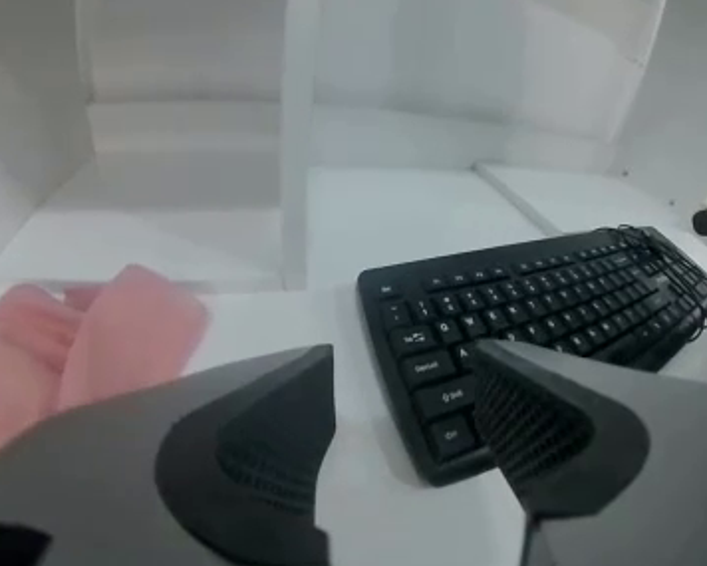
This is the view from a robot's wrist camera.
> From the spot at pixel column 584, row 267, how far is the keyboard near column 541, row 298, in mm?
80 millimeters
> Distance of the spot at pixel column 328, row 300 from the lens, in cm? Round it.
23 centimeters
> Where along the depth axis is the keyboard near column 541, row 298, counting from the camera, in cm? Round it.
21 centimeters
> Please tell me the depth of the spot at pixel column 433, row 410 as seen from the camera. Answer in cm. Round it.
15 centimeters
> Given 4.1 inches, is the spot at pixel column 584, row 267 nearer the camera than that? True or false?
false
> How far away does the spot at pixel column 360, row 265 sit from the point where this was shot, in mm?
258 millimeters
